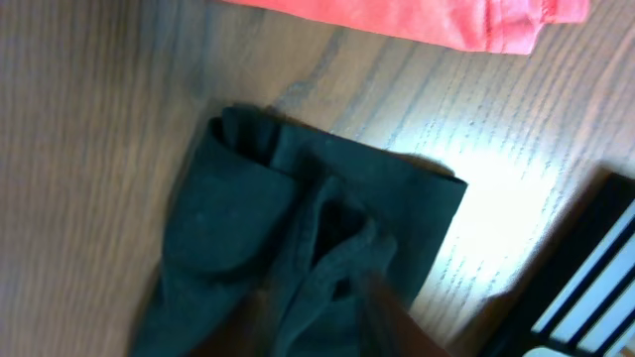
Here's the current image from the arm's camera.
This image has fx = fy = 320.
Camera distance of the surface at 258,57?
Options: 16 cm | 32 cm
Answer:
16 cm
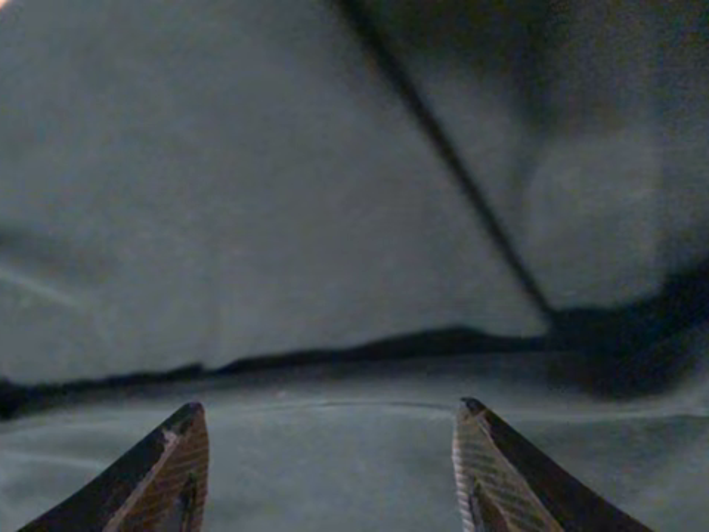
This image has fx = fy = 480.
Camera distance of the surface at 471,145?
Options: 17 cm | 8 cm
Answer:
17 cm
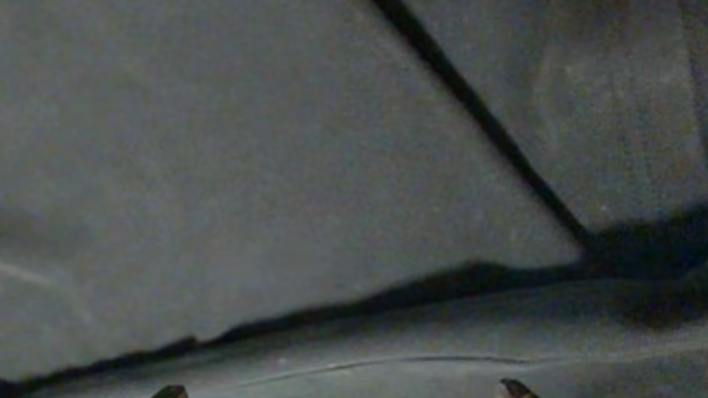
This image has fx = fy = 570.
Camera distance of the surface at 314,379?
Options: 23 cm | 13 cm
Answer:
23 cm
